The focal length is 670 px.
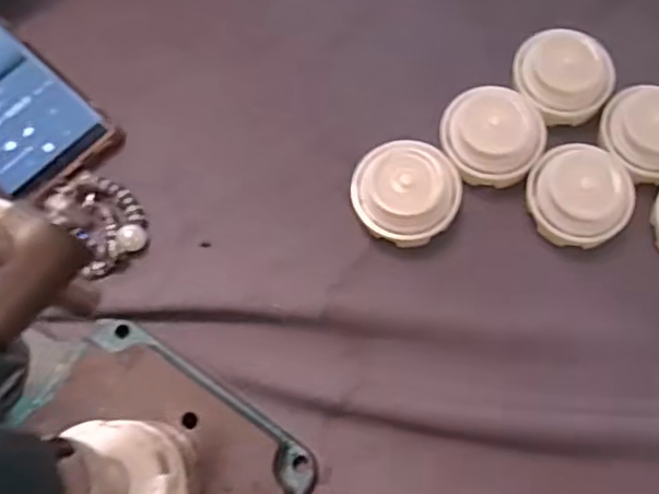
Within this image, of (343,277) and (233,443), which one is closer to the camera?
(233,443)

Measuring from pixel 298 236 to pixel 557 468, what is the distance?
0.203 m

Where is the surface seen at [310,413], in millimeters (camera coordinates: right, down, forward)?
(-8, 93, 378)

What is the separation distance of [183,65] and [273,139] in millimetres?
81

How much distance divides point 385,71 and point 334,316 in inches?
6.58

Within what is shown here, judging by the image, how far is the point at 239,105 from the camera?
1.487ft

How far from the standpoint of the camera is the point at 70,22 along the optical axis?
483mm

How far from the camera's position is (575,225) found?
14.71 inches

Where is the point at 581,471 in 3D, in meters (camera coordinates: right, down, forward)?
(0.139, 0.124, 0.348)

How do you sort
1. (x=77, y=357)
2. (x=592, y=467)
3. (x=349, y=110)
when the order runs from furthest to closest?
(x=349, y=110), (x=77, y=357), (x=592, y=467)

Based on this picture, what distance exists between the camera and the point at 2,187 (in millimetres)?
441

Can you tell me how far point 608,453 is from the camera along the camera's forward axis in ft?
1.135

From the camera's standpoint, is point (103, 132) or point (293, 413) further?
point (103, 132)

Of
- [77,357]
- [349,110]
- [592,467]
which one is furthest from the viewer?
[349,110]

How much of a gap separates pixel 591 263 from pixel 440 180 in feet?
0.347

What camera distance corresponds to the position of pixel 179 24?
1.562 feet

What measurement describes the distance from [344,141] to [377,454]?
0.194 meters

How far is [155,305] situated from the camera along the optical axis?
403 mm

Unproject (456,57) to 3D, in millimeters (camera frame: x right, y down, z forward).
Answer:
(84, -124, 430)

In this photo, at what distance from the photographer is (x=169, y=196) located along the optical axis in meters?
0.438

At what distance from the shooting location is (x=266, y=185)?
0.435m

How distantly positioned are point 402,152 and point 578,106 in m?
0.119

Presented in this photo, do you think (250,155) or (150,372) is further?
(250,155)
